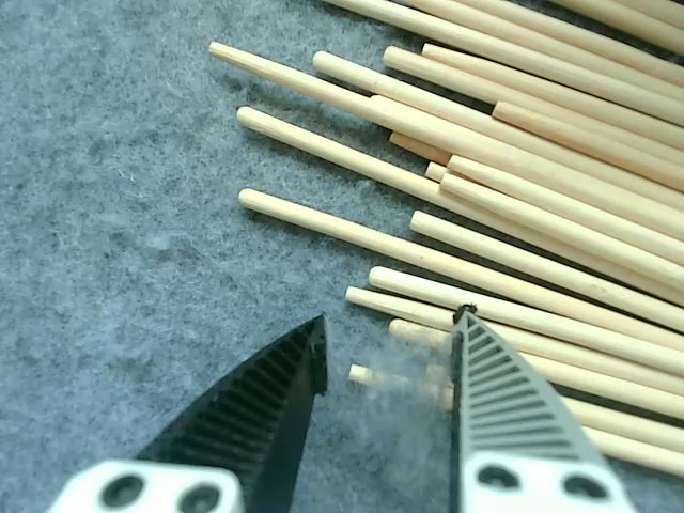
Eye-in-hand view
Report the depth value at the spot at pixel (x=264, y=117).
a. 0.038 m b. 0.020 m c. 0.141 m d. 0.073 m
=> c.
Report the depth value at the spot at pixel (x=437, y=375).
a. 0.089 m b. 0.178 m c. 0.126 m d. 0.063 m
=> c.
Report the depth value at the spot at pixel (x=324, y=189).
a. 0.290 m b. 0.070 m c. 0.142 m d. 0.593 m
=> c.
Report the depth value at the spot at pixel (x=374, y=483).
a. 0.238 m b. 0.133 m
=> b.
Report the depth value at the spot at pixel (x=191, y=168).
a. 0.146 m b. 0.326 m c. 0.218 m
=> a.
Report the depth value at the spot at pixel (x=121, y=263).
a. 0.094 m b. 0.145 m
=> b.
